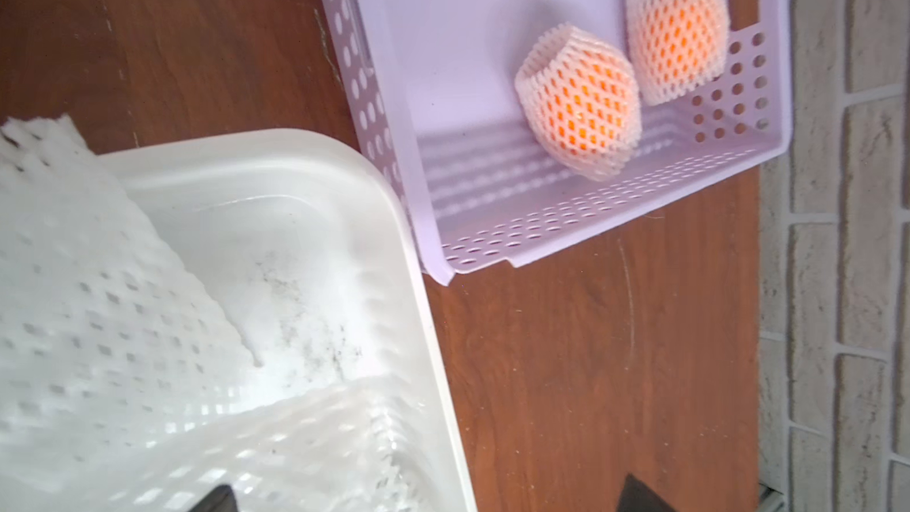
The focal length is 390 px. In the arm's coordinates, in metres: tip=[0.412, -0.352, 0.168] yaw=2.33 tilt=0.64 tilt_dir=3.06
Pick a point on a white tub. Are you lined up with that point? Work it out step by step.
White tub: pixel (395, 241)
Where the gripper would land, going straight down: (309, 355)
Error right in the picture ≈ 0.028 m
Error up in the picture ≈ 0.059 m
Picture right, in the arm's axes = (cos(yaw), sin(yaw)) = (cos(2.33), sin(2.33)) = (-0.688, 0.725)
Picture up, in the arm's axes = (-sin(yaw), cos(yaw)) = (-0.725, -0.688)
Move = error right × picture right + error up × picture up = 0.028 × (-0.688, 0.725) + 0.059 × (-0.725, -0.688) = (-0.062, -0.020) m
Target = tip + move = (0.412, -0.352) + (-0.062, -0.020) = (0.350, -0.372) m
Distance to move = √((-0.062)² + (-0.020)²) = 0.065 m
Lined up (within 0.02 m)? 0.065 ≥ 0.02, so no
